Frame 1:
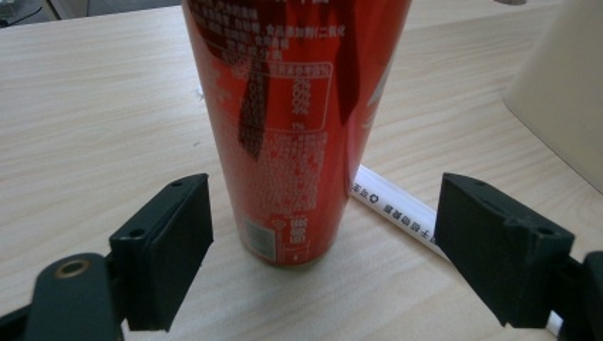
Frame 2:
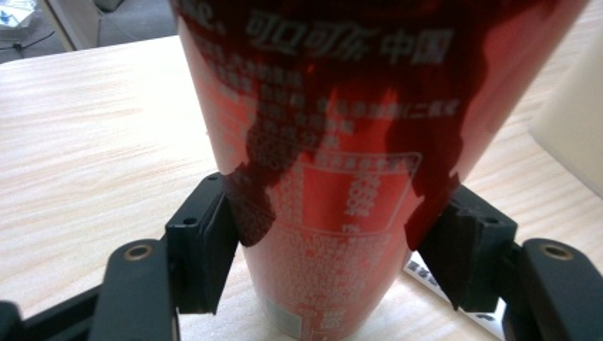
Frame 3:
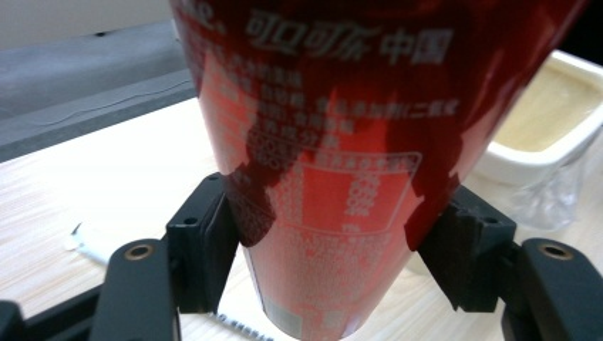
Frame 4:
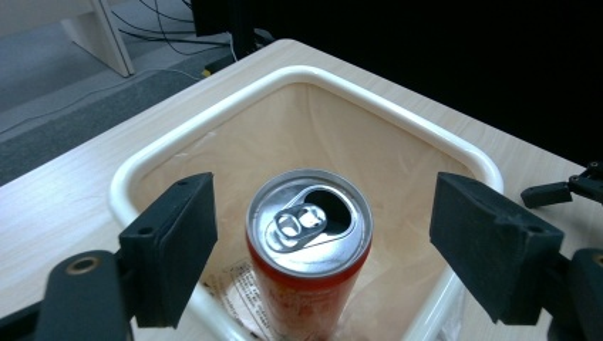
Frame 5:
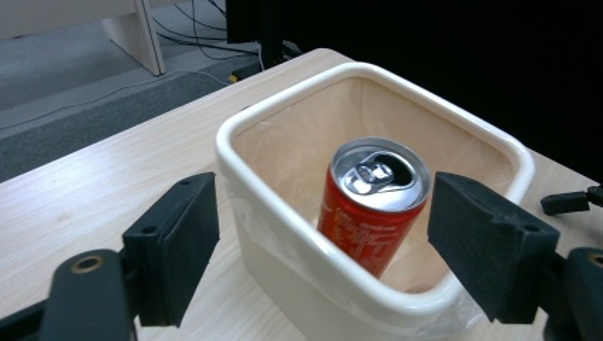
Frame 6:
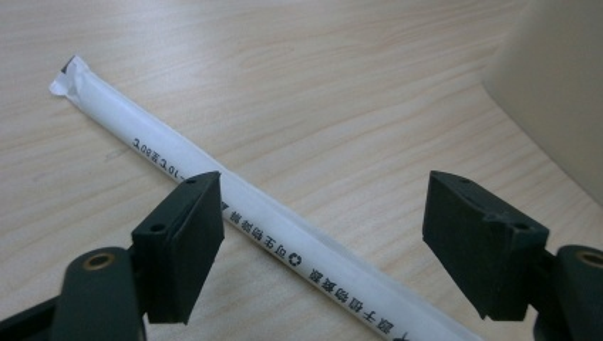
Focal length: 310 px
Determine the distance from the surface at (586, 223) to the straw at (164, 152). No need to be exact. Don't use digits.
eight inches
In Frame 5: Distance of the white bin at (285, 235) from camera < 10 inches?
yep
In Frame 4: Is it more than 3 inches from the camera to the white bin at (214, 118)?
yep
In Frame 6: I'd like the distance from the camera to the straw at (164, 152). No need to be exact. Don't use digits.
five inches
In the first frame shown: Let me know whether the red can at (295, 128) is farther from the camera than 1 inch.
yep
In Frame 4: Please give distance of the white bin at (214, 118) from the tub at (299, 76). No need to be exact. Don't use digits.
three inches
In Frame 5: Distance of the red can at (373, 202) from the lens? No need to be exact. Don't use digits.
six inches
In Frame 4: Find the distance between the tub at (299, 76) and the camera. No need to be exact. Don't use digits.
eight inches
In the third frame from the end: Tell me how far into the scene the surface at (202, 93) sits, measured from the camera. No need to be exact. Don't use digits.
seventeen inches
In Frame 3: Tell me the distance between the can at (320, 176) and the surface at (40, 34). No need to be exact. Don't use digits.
sixty-two inches
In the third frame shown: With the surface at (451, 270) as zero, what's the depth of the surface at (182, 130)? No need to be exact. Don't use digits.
twelve inches
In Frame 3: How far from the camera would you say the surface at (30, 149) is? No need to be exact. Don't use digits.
forty-eight inches
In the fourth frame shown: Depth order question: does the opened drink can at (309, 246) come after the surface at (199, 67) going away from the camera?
nope
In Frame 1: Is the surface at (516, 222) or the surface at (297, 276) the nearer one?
the surface at (516, 222)
